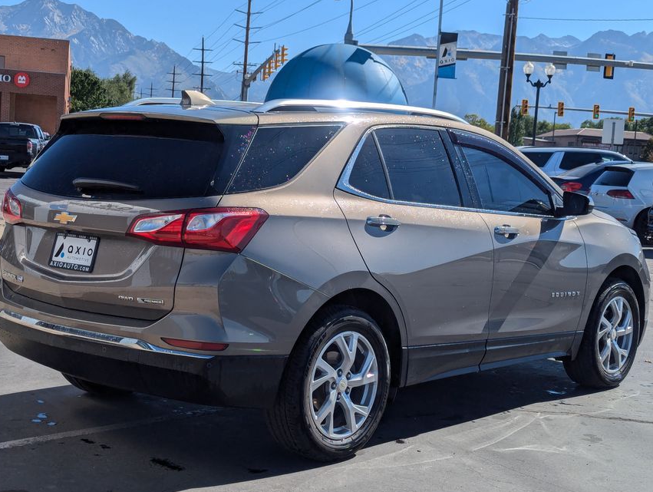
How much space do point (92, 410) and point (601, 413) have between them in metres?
3.24

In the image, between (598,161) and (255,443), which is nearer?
(255,443)

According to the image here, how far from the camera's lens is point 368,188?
15.8 feet

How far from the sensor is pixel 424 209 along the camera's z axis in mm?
5072

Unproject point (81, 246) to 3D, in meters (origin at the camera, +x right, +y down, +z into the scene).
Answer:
(-1.20, 0.00, 4.40)

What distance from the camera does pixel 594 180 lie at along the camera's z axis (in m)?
19.5

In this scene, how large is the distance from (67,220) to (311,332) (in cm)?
132

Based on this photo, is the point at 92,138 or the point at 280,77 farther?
the point at 280,77

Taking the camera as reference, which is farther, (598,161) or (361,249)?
(598,161)

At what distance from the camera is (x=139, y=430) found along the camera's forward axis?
5.07 m

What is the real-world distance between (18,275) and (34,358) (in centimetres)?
45

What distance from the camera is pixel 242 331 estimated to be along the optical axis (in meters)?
4.13

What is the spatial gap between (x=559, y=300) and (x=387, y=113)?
1.81m

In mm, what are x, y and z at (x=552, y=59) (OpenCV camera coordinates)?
(9247, -7646, 37114)

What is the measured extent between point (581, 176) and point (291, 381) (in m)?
16.7

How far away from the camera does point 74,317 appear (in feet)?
14.4

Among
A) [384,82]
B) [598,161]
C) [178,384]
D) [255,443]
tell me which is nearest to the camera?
[178,384]

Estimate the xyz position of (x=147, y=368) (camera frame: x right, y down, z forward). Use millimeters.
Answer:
(-829, 569, 4181)

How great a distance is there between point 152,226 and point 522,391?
133 inches

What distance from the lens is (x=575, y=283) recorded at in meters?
6.10

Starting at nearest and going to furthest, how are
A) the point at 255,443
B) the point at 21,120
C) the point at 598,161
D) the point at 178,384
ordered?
the point at 178,384, the point at 255,443, the point at 598,161, the point at 21,120

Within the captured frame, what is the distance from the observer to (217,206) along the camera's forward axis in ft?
13.5

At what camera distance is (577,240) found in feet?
20.2
